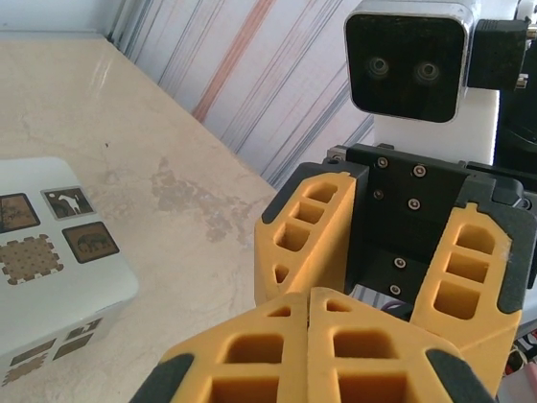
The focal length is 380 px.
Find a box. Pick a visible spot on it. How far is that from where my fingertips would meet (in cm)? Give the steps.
Where the fingertips would meet: at (306, 306), depth ≈ 9.4 cm
Box: at (69, 282), depth ≈ 30.8 cm
Ahead = object depth − fingertip depth = 30.8 − 9.4 = 21.4 cm
Right of the fingertips ≈ -19.5 cm
Down from the fingertips ≈ 5.9 cm
Total distance = √(ahead² + right² + down²) = √(21.4² + (-19.5)² + 5.9²) = 29.5 cm
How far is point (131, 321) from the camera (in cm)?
40.0
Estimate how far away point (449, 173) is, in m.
0.15
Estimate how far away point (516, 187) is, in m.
0.14
